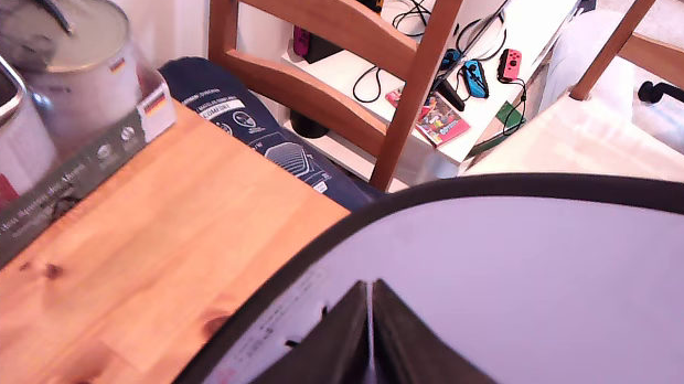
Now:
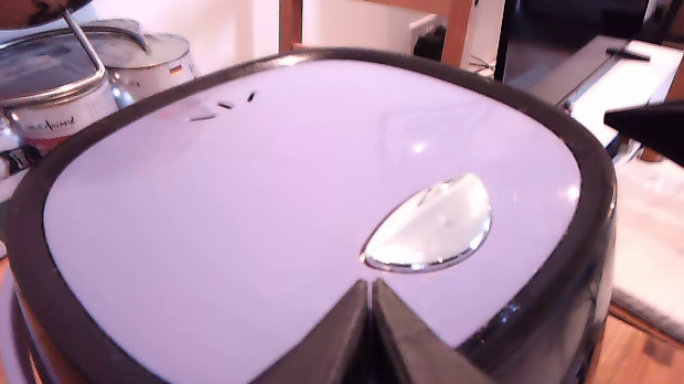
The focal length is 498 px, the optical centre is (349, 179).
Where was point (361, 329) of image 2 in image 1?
on the gripper
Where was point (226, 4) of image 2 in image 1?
out of view
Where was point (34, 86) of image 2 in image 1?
out of view
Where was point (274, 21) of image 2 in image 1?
out of view
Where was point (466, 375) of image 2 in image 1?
on the gripper
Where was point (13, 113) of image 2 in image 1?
out of view
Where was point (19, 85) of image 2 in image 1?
out of view
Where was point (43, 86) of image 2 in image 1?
out of view
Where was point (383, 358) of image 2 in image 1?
on the gripper
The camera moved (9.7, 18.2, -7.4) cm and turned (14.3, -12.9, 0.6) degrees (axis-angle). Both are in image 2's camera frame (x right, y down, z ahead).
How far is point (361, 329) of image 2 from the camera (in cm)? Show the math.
Same point in image 1: it moves with the camera, so can't triangulate
Depth by eye ≈ 10.7 cm
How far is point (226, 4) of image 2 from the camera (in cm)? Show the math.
Same point in image 1: out of view, so can't triangulate
Depth by eye ≈ 82.6 cm
